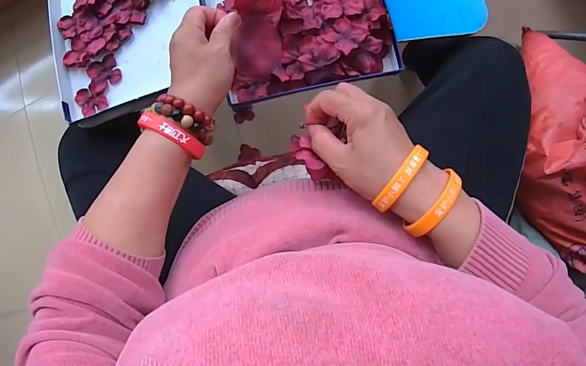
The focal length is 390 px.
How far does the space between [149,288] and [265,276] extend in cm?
13.6

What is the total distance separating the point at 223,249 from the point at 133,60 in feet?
1.010

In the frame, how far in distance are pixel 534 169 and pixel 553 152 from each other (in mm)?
48

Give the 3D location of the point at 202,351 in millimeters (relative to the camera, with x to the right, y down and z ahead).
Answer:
(-41, 74, 155)

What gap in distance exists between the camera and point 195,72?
312 millimetres

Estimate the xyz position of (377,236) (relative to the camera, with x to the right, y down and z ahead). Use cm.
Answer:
(6.8, 4.2, 29.9)

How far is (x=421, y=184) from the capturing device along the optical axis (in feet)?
0.920

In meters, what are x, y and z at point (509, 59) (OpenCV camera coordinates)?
(0.297, -0.185, 0.456)

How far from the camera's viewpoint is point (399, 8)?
425 mm

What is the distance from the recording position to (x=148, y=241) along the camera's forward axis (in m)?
0.305

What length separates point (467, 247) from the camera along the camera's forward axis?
28.0cm

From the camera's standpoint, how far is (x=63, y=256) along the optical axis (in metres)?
0.255

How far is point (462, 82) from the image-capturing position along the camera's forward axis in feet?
1.496

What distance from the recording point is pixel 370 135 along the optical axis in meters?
0.282

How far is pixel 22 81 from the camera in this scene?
0.907 meters
